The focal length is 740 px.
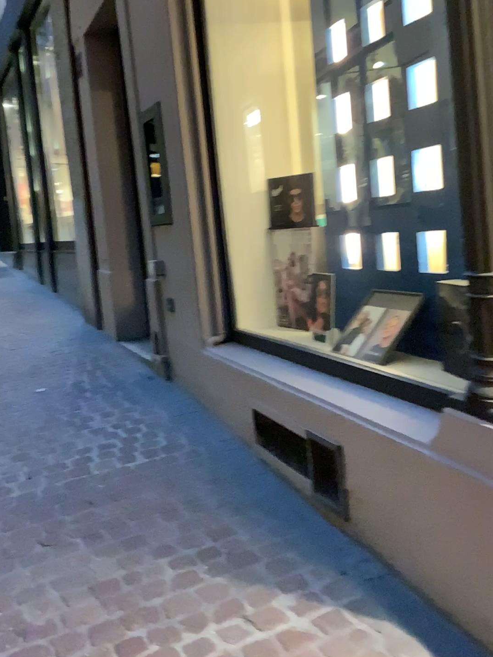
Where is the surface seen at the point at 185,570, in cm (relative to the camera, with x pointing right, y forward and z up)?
(-19, 231, -74)

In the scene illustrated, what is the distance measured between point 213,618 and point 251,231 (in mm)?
2057

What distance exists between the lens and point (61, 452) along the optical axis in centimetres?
337

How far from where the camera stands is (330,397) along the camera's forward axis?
248 cm

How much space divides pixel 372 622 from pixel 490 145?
124cm

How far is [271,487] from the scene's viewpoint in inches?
112

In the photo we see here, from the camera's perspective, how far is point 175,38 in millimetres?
3531

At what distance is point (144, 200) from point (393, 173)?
2.00 metres

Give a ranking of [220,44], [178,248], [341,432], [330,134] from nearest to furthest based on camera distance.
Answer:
1. [341,432]
2. [330,134]
3. [220,44]
4. [178,248]

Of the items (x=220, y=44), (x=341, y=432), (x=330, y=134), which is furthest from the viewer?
(x=220, y=44)

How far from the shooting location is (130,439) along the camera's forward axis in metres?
3.47

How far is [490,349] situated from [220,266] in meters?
2.05

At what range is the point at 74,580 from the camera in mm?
2312

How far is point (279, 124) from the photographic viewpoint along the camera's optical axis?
3.70 m

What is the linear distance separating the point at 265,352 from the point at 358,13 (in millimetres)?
1436

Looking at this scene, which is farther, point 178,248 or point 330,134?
point 178,248

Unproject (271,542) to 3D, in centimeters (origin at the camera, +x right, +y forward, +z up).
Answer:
(8, 243, -69)

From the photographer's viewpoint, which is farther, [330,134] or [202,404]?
[202,404]

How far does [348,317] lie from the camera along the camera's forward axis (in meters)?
3.25

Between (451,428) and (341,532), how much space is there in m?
0.74

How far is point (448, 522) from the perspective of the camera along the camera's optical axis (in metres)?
1.88

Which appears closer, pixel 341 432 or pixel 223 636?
pixel 223 636

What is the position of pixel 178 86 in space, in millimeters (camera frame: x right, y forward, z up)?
(-335, 3574, 1198)
